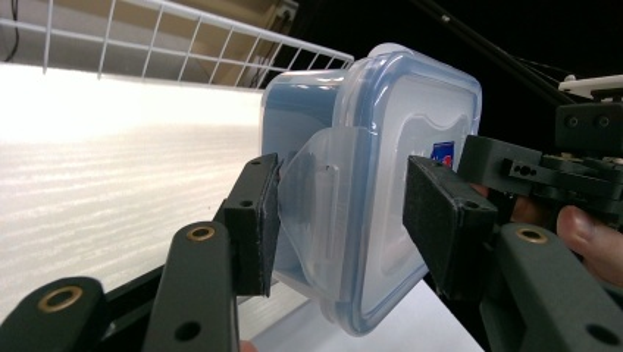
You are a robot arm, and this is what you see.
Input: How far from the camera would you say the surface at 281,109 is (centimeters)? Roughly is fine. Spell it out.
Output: fourteen centimetres
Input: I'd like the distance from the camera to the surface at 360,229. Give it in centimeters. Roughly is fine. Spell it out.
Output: ten centimetres
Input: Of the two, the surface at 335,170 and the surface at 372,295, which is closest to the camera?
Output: the surface at 335,170
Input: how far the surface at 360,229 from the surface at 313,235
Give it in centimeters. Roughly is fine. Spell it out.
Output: two centimetres
